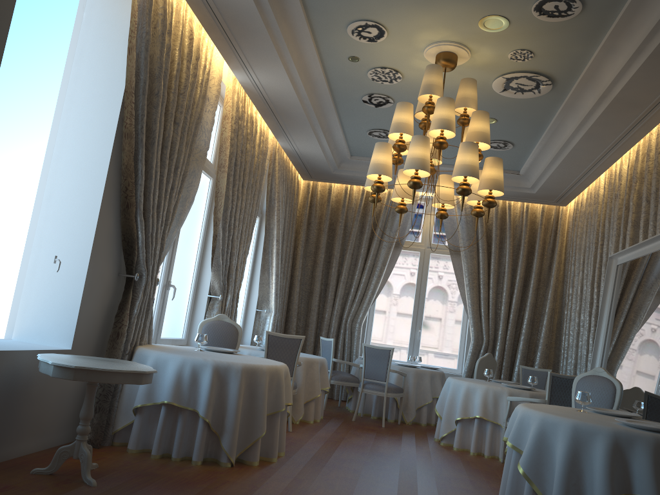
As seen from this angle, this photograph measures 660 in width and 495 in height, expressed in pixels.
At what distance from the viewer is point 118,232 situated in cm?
510

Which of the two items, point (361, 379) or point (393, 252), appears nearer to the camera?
point (361, 379)

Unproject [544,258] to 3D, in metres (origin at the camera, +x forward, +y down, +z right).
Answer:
(10.58, 0.20, 3.98)

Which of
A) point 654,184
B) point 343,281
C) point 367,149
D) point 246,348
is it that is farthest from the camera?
point 343,281

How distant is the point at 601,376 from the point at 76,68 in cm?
564

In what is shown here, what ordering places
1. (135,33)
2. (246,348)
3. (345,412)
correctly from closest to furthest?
(135,33) < (246,348) < (345,412)

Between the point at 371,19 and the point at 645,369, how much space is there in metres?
4.39

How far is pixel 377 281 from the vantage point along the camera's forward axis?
10.6 meters

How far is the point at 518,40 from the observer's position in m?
5.72

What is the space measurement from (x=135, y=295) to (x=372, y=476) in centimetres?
266

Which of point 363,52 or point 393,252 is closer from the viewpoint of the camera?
point 363,52

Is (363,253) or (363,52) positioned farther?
(363,253)

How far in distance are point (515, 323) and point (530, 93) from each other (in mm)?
4787

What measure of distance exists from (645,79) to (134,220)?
5.06 m

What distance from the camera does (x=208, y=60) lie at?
641 cm

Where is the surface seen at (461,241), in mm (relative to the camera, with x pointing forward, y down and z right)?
(10607, -114, 2434)

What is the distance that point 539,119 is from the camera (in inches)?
296

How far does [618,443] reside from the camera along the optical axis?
12.5 feet

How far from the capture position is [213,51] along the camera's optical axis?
21.2ft

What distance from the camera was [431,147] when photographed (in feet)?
20.8

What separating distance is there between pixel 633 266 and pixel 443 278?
1087cm

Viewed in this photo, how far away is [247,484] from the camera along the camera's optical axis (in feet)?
13.9

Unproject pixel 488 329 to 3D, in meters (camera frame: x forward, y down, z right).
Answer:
(10.21, 1.46, 2.83)
